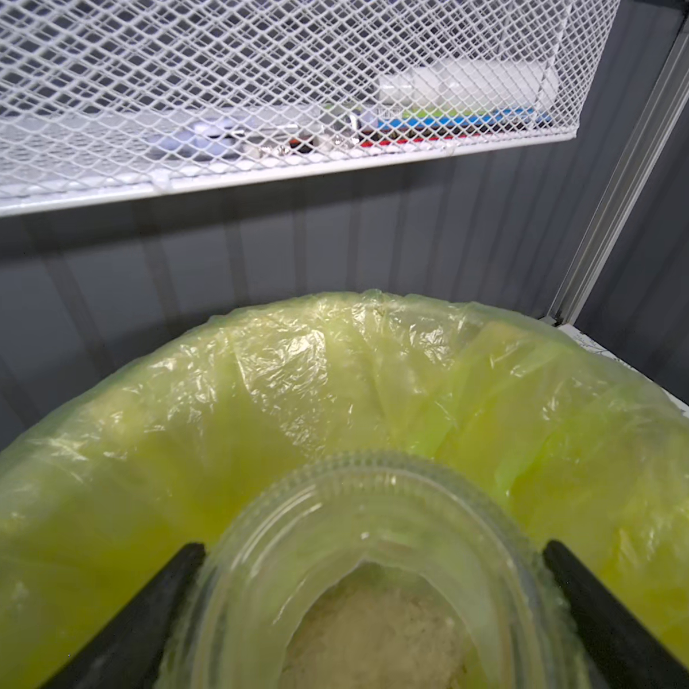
The side of the gripper that the yellow-green bag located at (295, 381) is on is the left.
